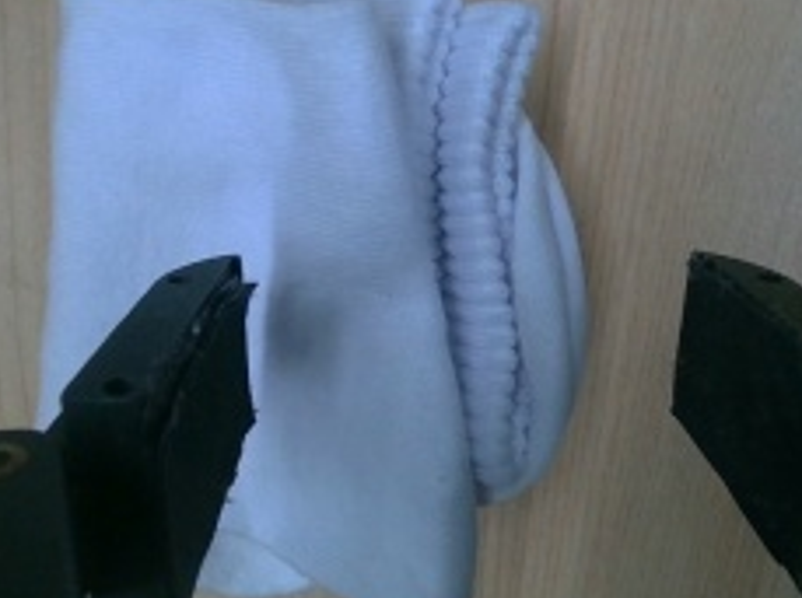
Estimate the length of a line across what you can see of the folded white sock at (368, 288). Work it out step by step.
Real span ≈ 8.1 cm
Opposite edges: (50, 273), (581, 299)
Span in the image = √((581 - 50)² + (299 - 273)²) = 532 px
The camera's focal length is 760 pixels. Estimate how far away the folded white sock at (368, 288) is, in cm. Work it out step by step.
Depth = focal length · real span / span in the image = 760 · 8.1 / 532 = 11.6 cm
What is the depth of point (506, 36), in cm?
10.5
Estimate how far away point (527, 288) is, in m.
0.111
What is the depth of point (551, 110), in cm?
13.0
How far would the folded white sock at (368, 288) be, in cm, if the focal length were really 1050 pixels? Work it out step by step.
Depth = focal length · real span / span in the image = 1050 · 8.1 / 532 = 16.0 cm
